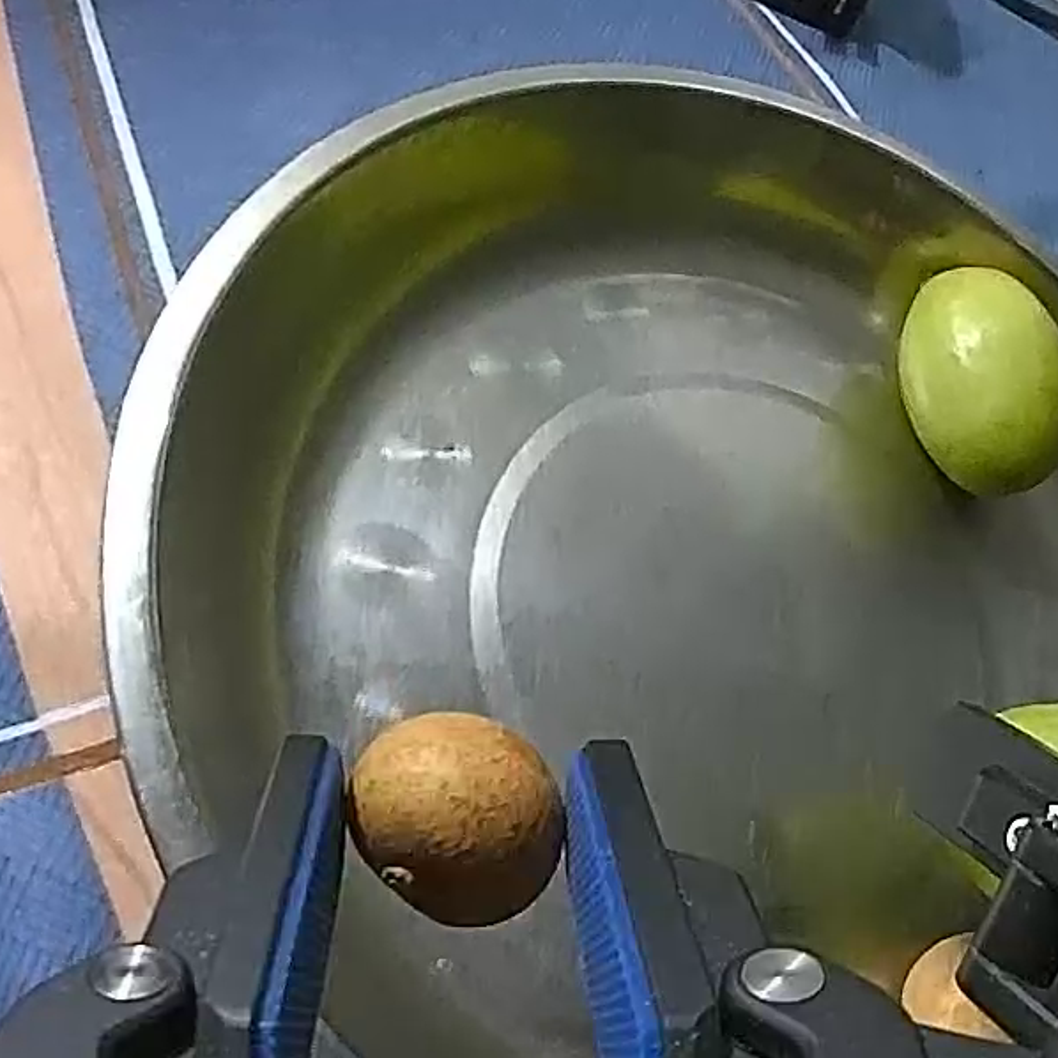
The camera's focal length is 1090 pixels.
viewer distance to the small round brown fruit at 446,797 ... 11.5 centimeters.
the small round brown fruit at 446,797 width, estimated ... 2.6 centimeters.
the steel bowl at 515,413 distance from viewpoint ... 21.2 centimeters.
